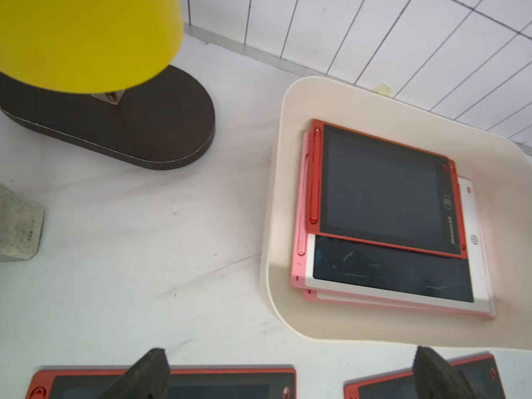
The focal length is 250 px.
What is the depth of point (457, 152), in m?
0.377
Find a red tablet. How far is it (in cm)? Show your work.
Location: (384, 194)
Opposite edges: (380, 245), (397, 143)
Size in pixels = √((397 − 380)² + (245 − 143)²) = 103 px
True size ≈ 14.5 cm
Depth = focal length × true size / size in pixels = 250 × 14.5 / 103 = 35.2 cm
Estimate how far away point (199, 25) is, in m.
0.359
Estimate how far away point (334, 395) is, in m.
0.266
